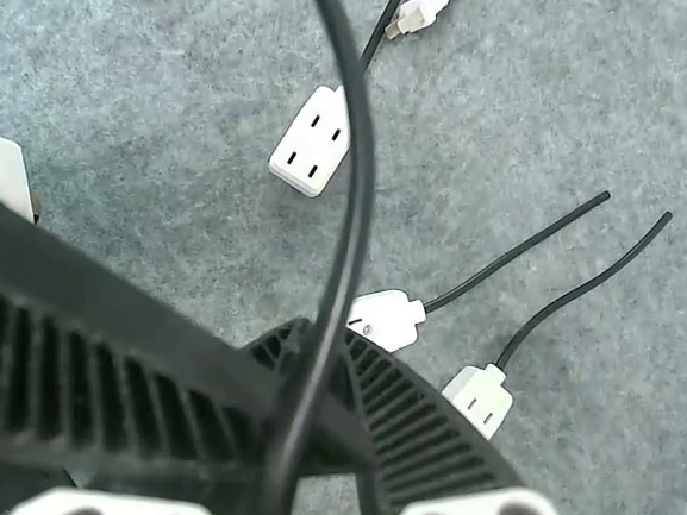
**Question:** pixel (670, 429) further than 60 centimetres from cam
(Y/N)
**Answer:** N

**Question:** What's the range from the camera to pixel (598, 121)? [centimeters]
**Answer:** 28.7 centimetres

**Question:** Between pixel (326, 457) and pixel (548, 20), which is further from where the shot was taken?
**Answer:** Pixel (548, 20)

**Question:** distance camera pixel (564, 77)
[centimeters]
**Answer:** 28.5 centimetres

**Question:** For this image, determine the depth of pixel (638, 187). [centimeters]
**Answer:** 29.0 centimetres

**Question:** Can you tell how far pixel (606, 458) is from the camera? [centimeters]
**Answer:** 29.5 centimetres

